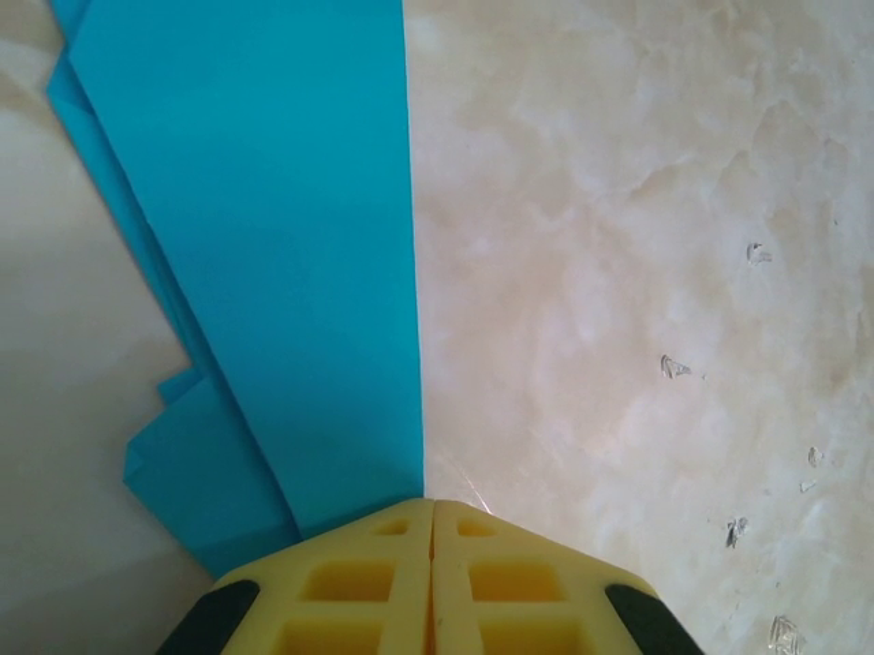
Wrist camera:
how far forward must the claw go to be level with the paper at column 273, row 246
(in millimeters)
I'd say 9mm.
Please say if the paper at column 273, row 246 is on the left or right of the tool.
That's left.
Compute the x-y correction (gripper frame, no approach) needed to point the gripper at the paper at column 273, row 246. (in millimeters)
It's 24mm left and 48mm up in the gripper's frame.
